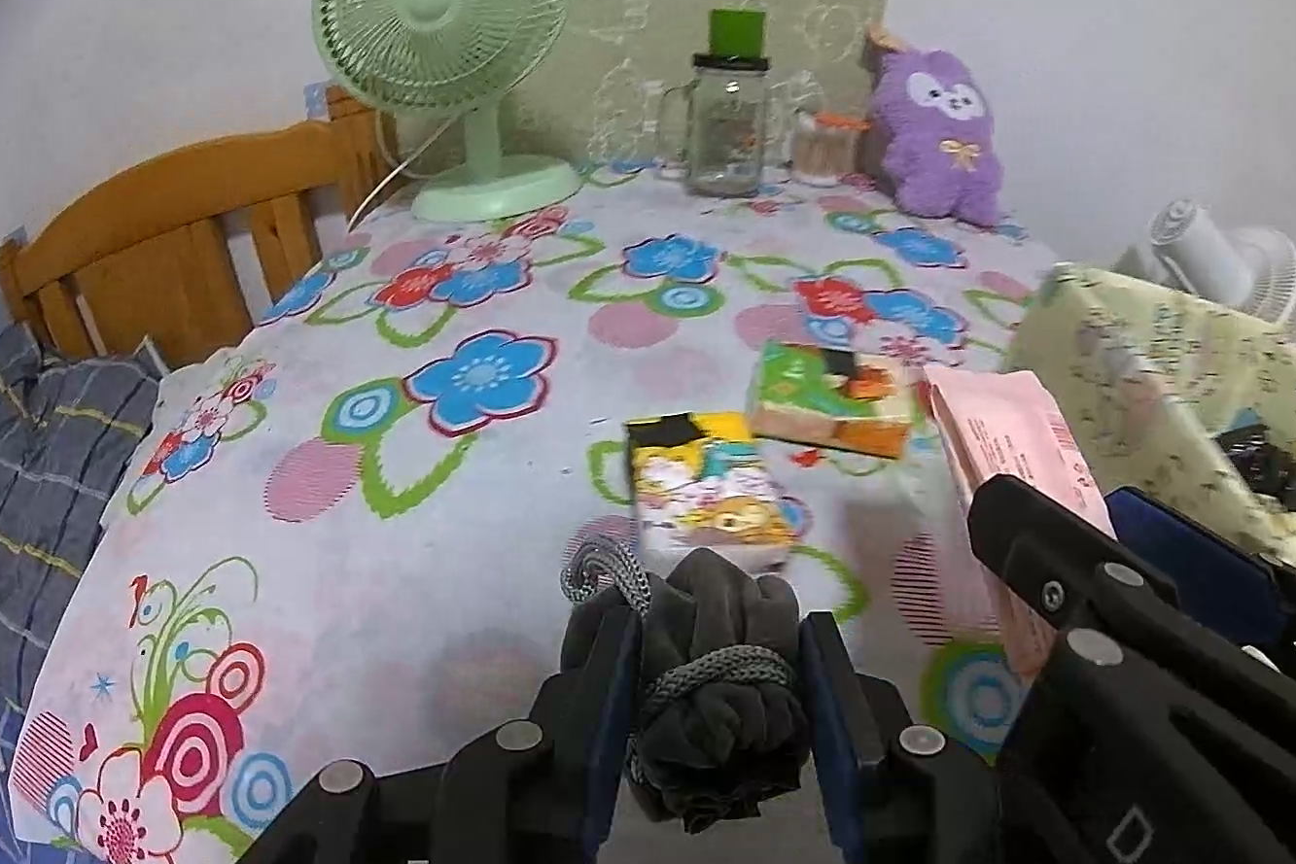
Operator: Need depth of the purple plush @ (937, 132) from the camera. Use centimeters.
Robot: 51.1 cm
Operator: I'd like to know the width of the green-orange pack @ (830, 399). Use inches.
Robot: 3.0 in
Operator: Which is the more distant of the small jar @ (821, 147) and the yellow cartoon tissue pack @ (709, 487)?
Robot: the small jar
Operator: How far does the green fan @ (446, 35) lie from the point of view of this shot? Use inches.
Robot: 13.0 in
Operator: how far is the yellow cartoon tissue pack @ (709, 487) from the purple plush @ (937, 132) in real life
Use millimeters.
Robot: 513 mm
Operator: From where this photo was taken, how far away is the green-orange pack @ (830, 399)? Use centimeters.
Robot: 26.9 cm
